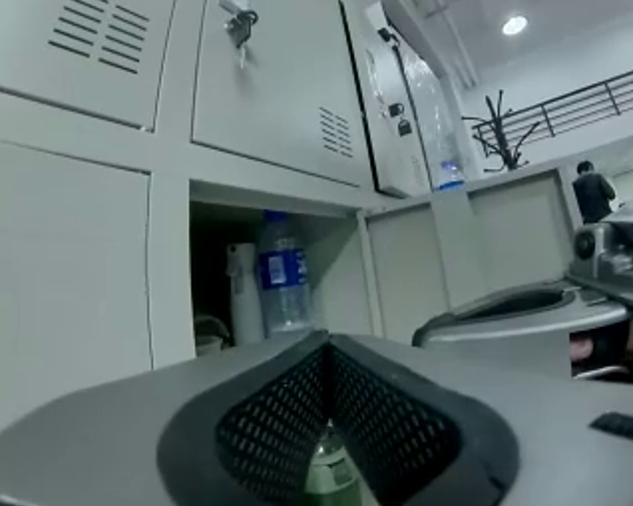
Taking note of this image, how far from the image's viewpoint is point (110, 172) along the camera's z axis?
16.3cm

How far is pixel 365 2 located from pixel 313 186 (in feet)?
5.108

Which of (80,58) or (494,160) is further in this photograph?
(494,160)

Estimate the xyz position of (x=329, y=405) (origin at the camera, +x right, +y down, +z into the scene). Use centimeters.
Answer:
(0.4, 5.6, 10.8)

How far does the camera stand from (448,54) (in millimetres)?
4396

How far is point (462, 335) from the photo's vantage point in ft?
0.445

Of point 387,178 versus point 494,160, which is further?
point 494,160

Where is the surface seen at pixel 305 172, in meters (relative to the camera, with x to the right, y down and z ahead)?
(-0.012, -0.086, 0.314)

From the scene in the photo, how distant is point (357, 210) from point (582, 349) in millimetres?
311

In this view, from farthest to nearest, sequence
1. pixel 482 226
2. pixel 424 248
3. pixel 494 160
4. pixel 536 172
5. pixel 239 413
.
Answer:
pixel 494 160 > pixel 424 248 > pixel 482 226 > pixel 536 172 > pixel 239 413

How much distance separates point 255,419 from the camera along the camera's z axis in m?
0.073

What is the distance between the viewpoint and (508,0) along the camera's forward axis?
3.107 meters

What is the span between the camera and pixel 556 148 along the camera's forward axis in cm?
436.8

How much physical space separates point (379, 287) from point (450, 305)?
96 millimetres

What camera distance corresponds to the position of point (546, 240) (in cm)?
27.5

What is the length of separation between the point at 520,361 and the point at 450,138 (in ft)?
3.191

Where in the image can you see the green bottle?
[331,487]

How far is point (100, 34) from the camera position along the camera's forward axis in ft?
0.492
